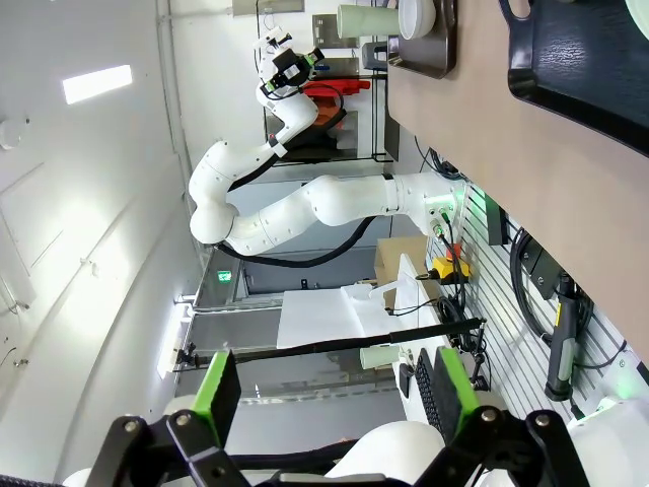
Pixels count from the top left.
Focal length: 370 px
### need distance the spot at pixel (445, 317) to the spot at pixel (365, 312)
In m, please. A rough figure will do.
about 0.3 m

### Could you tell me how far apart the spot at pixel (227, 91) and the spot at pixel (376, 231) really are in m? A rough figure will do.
about 2.5 m

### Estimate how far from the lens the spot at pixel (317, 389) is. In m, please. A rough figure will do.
about 3.0 m

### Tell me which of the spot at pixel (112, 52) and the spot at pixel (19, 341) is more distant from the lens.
the spot at pixel (112, 52)

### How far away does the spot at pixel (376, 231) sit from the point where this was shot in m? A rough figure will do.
about 4.5 m

